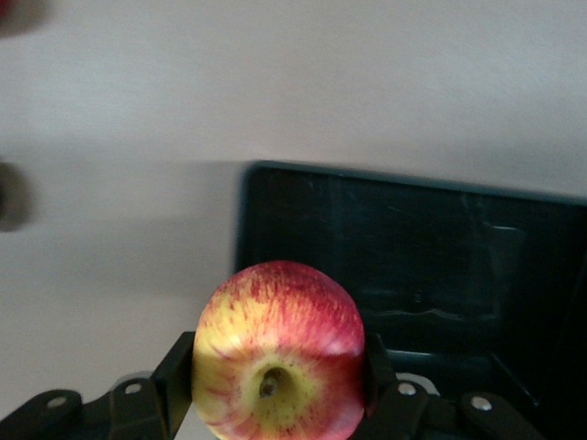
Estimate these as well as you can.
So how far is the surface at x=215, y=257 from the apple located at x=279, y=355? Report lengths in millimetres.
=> 221
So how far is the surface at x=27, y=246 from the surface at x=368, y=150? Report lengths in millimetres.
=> 310
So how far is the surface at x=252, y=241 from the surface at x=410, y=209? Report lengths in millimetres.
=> 140
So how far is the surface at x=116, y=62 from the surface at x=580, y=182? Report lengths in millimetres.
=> 400
